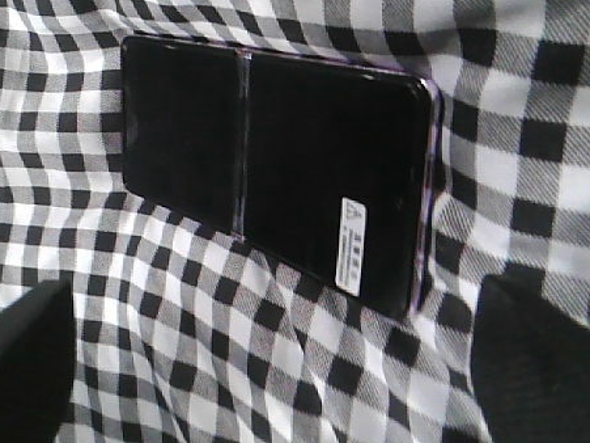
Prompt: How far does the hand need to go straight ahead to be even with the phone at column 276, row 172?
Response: 0.112 m

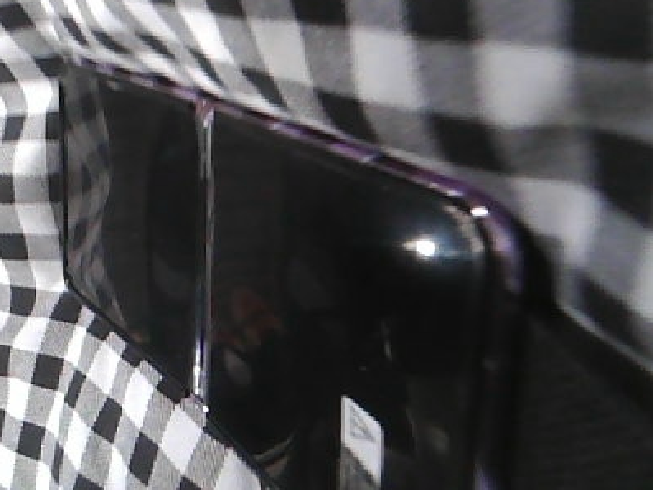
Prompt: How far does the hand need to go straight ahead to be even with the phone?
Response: 0.019 m

